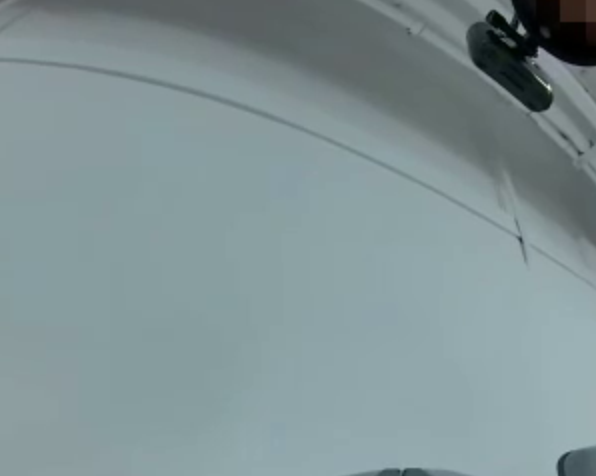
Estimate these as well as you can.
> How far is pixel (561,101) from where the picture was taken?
about 113.0 cm
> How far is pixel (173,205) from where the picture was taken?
about 70.0 cm
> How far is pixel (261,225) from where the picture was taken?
about 73.5 cm
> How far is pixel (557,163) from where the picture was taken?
about 189.9 cm
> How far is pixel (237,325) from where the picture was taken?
about 58.5 cm
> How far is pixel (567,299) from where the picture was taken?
about 100.8 cm
